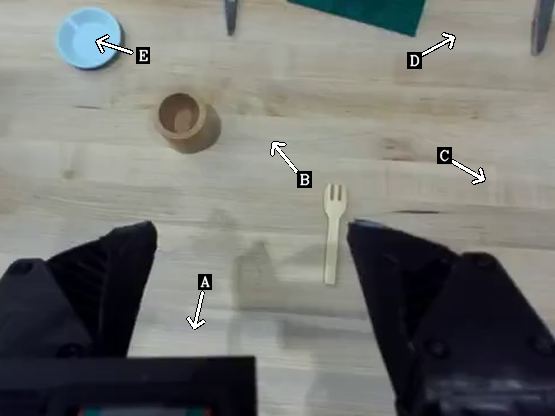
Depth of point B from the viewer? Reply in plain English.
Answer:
The camera is 49.4 cm from point B.
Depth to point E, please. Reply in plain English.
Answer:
The camera is 50.3 cm from point E.
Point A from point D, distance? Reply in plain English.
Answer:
Best guess: 45.4 cm.
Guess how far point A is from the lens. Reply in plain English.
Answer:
That's 46.4 cm.
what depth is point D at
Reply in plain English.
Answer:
It's roughly 51.6 cm from the lens.
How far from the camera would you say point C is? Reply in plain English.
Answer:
Its depth is about 49.4 cm.
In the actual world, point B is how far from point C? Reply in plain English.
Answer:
Roughly 24.1 cm in a straight line.
